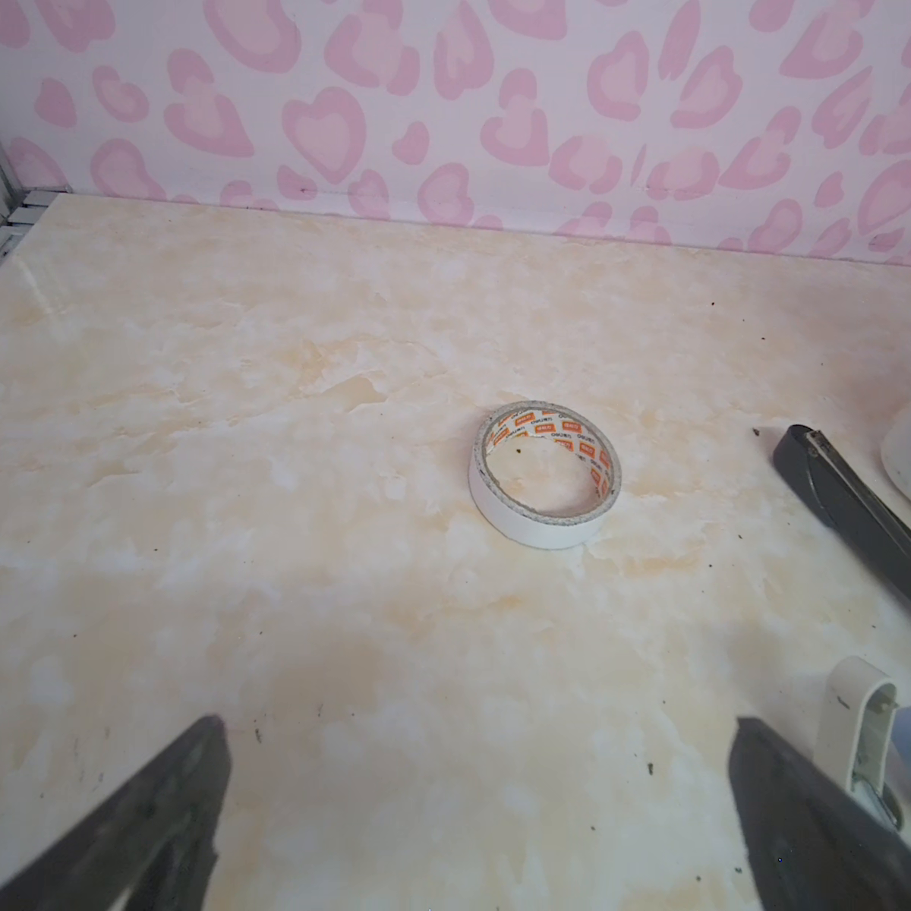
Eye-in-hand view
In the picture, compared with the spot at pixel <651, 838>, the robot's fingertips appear higher.
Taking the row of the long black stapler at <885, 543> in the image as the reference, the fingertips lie below it.
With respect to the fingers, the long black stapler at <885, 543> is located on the right.
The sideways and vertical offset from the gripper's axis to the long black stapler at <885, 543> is 9.9 inches to the right and 3.7 inches down.
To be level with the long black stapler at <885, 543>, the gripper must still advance 7.4 inches.
